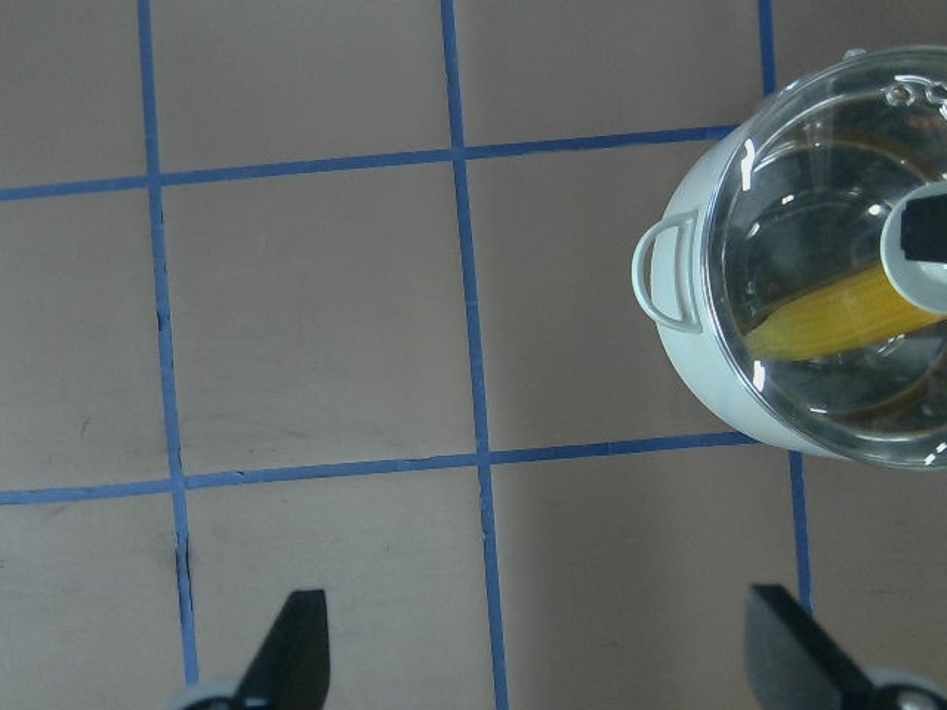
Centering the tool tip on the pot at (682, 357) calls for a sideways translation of 126 mm right.
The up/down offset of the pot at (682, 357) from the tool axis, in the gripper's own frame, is 25 mm up.
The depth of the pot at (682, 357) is 464 mm.
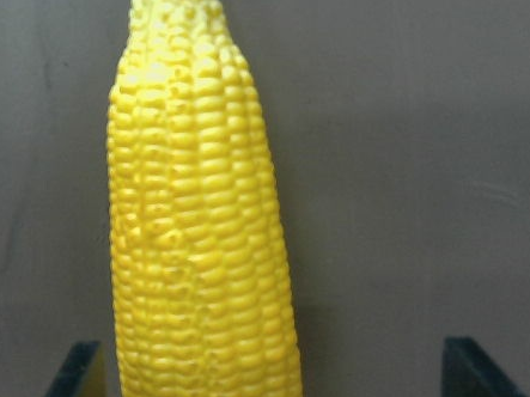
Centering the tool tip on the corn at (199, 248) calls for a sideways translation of 19 mm left.
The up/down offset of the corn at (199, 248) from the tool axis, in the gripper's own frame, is 38 mm up.
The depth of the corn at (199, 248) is 132 mm.
